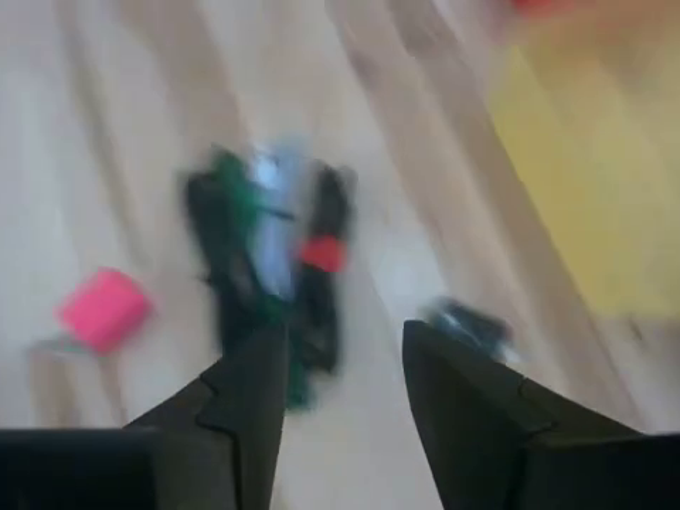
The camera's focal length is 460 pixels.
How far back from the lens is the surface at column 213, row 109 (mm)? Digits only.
319
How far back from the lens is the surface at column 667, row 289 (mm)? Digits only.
310
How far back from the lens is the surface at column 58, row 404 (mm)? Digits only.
261
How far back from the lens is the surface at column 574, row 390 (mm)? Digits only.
289
